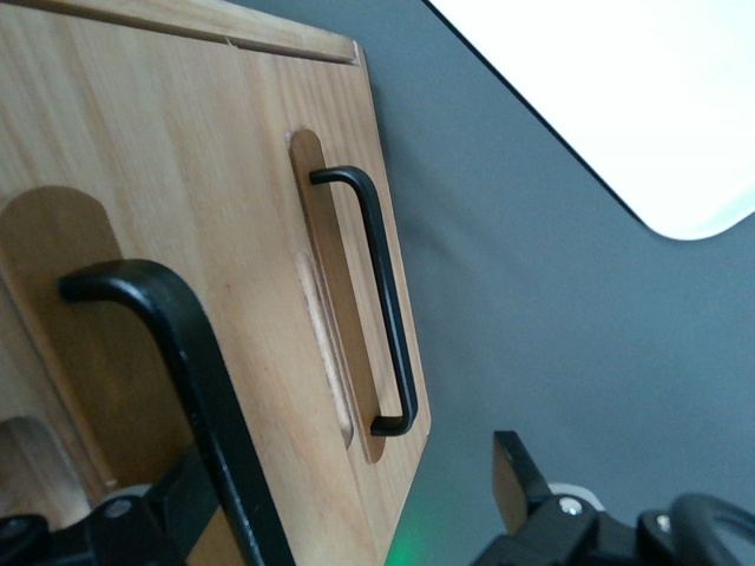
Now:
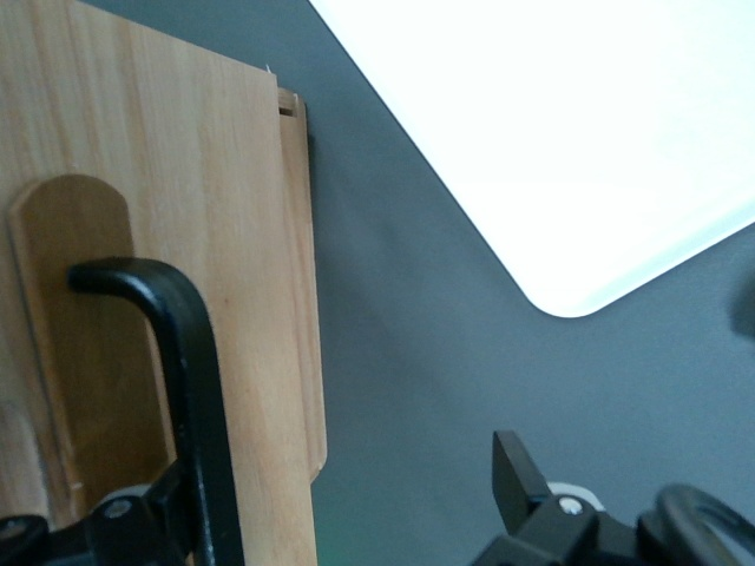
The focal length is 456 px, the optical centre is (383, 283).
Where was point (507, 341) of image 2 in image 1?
[621, 276]
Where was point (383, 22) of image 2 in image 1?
out of view
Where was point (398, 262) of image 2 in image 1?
[488, 209]
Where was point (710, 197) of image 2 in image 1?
out of view
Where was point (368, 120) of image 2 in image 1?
[439, 57]
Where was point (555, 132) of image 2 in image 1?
[666, 31]
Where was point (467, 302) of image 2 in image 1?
[572, 241]
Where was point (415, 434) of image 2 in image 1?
[523, 386]
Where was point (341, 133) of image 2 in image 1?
[409, 77]
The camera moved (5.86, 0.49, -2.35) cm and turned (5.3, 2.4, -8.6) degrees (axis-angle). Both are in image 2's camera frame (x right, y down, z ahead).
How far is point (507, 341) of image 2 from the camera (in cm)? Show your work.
Match in image 1: (621, 276)
Lens distortion: small
Corrected for the turn = (621, 276) rotated by (-5.3, -2.4, 8.6) degrees = (594, 352)
Parallax in x = 594 - 507 = 87 px
Pixels from centre = 594 - 383 = 211 px
Depth = (focal length * move right - pixels from centre * move ahead) / parallax = (456 * 5.86 - 211 * (-2.35)) / 87 = (2672.16 - (-495.85)) / 87 = 3168.01 / 87 = 36.4 cm
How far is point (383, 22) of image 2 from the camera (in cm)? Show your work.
Match in image 1: out of view, so can't triangulate
Depth by eye ~ 33.3 cm
